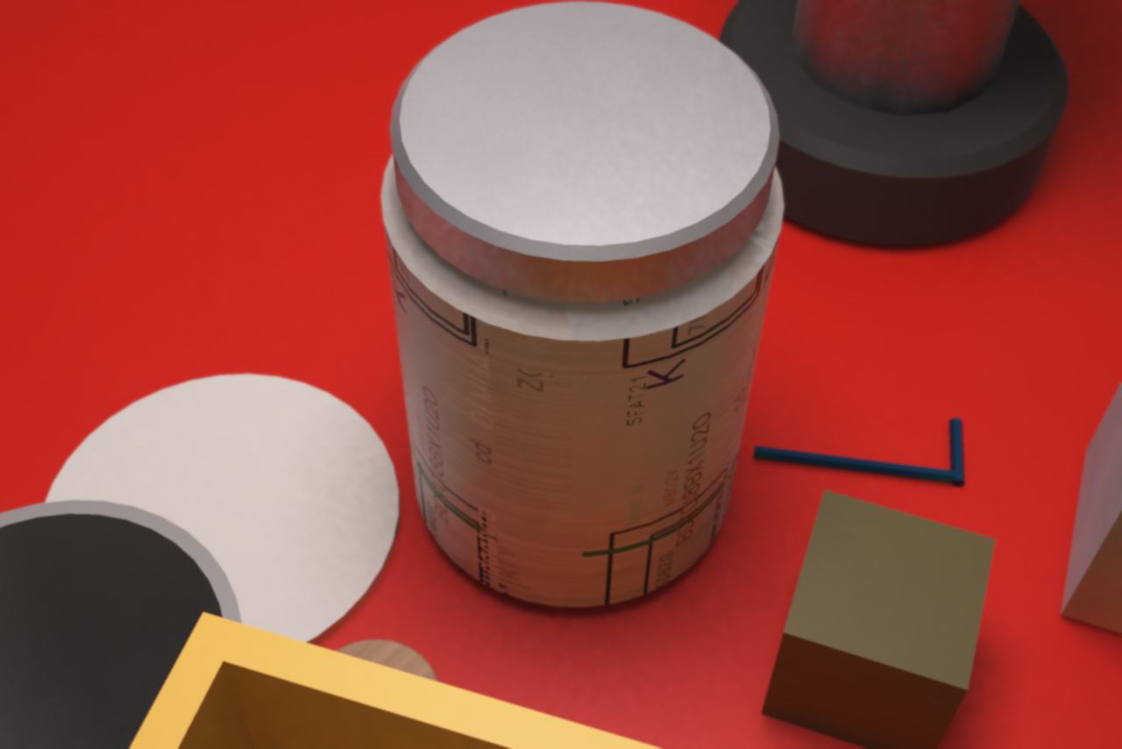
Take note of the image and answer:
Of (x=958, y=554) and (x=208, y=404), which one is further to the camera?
(x=208, y=404)

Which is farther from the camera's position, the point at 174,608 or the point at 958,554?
the point at 958,554

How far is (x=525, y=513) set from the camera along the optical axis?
30.8cm

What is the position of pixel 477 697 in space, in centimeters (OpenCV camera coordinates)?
(-1.2, 4.6, 19.8)

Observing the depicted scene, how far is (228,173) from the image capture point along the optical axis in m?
0.441

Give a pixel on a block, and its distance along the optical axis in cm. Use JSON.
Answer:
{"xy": [880, 627], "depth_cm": 29.7}

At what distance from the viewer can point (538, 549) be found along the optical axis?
319 millimetres

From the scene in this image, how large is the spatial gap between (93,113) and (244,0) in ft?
0.245

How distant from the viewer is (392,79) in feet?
1.548

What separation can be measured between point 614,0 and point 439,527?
24.1 centimetres

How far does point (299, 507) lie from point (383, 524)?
23 mm

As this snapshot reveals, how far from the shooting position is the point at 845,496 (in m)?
0.318

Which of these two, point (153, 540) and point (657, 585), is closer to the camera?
point (153, 540)

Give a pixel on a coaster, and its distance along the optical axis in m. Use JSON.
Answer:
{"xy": [256, 491], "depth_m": 0.359}

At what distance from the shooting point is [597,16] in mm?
291

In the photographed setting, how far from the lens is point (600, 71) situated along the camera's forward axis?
27.9cm

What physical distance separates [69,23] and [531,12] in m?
0.263

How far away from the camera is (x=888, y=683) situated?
0.974ft

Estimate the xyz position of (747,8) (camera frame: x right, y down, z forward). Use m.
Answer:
(0.059, -0.116, 0.442)
